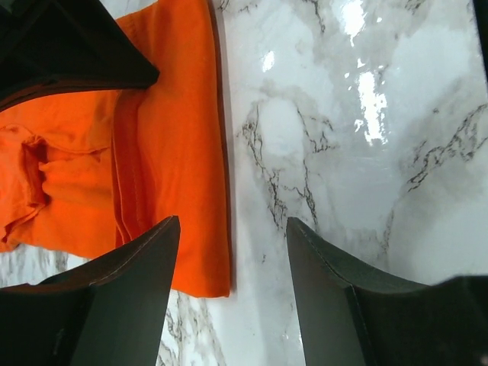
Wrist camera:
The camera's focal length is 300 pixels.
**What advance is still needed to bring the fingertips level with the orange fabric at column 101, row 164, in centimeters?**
Around 10.8 centimetres

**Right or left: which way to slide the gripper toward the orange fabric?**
Left

